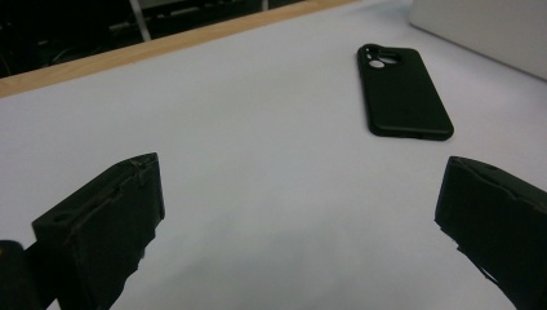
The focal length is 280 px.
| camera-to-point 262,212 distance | 0.211 m. |
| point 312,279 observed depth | 0.178 m. |
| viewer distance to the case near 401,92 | 0.295 m. |
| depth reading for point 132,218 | 0.073 m. |
